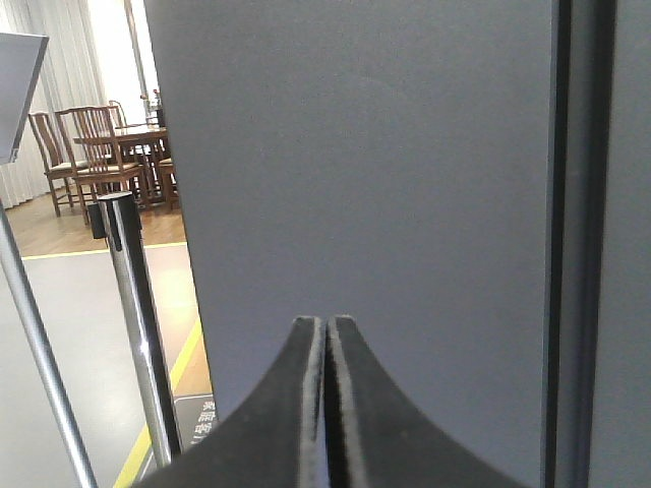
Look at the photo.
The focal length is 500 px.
Relative to the camera, the spot at pixel (x=425, y=32) sits at a depth of 16.7 inches.
The real-world distance between the spot at pixel (x=267, y=389) and the spot at pixel (x=200, y=285) is approximately 18.1 inches.
Weighing the spot at pixel (x=482, y=435) against the spot at pixel (x=223, y=72) for camera distance, the nearer is the spot at pixel (x=223, y=72).
The image puts the spot at pixel (x=267, y=389) at a depth of 3.2 inches.
Looking through the camera, the spot at pixel (x=200, y=285) is about 20.7 inches away.
The distance between the lens and the spot at pixel (x=366, y=394) is 3.2 inches.
The spot at pixel (x=244, y=445) lies at roughly 2.6 inches from the camera.
